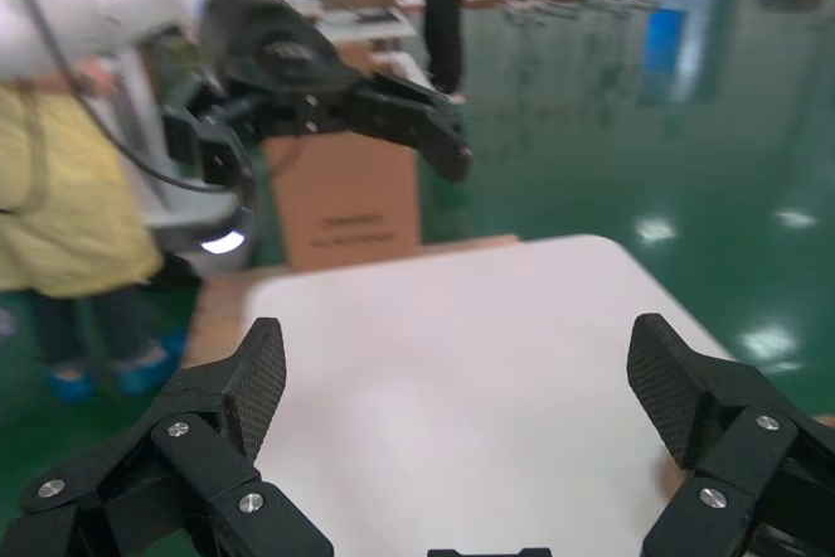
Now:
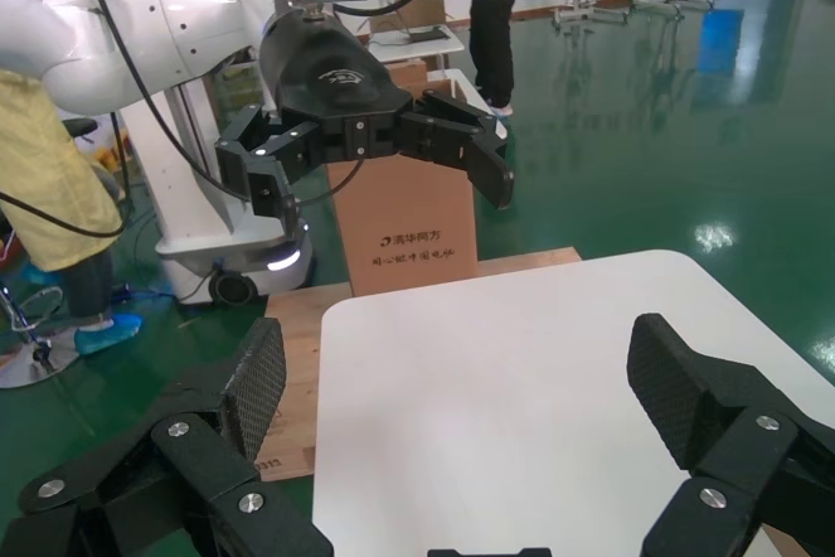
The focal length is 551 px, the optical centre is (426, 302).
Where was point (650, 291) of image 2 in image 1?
[578, 274]
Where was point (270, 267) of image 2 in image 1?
[206, 248]
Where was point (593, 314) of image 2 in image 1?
[522, 295]
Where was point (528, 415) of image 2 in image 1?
[450, 394]
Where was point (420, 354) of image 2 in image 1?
[345, 333]
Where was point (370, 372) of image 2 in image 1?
[293, 351]
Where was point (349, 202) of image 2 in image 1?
[290, 185]
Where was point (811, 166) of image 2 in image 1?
[744, 164]
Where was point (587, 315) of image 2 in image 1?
[516, 297]
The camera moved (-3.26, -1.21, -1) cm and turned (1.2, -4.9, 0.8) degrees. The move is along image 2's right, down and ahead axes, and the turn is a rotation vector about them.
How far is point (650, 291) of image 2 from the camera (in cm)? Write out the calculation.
Match in image 1: (578, 274)
Lens distortion: small
Without the rotation = (578, 274) rotated by (-1.2, 4.9, -0.8) degrees = (630, 282)
Disparity in x = 630 − 650 = -20 px
Pixels from centre = 630 − 426 = 204 px
Depth = (focal length × move right − pixels from centre × move ahead) / disparity = (551 × (-3.26) − 204 × (-1)) / (-20) = (-1796.26 − (-204)) / (-20) = -1592.26 / (-20) = 79.6 cm
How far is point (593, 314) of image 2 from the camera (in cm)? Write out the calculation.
Match in image 1: (522, 295)
Lens distortion: small
Without the rotation = (522, 295) rotated by (-1.2, 4.9, -0.8) degrees = (571, 305)
Disparity in x = 571 − 593 = -22 px
Pixels from centre = 571 − 426 = 145 px
Depth = (focal length × move right − pixels from centre × move ahead) / disparity = (551 × (-3.26) − 145 × (-1)) / (-22) = (-1796.26 − (-145)) / (-22) = -1651.26 / (-22) = 75.1 cm
